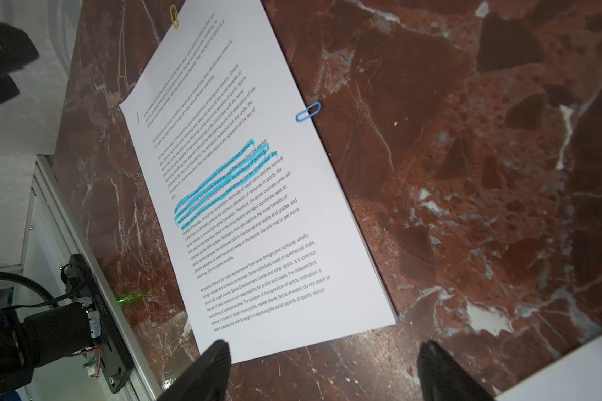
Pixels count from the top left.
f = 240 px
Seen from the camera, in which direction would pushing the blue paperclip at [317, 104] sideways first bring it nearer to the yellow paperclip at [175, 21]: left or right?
Left.
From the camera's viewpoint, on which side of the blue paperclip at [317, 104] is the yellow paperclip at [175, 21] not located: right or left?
Right.
